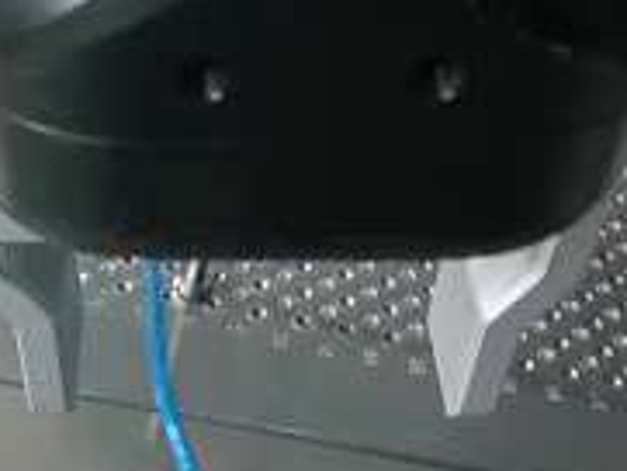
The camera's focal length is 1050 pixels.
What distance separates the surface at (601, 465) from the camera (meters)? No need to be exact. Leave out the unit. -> 0.44
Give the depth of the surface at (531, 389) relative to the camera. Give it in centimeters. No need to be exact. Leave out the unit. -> 46
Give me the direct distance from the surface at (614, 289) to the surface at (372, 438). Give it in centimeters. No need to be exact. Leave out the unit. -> 19
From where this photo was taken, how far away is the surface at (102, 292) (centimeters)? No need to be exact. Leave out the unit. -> 44
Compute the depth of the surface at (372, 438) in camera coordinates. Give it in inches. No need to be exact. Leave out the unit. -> 16
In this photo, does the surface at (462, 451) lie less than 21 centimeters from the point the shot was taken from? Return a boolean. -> false
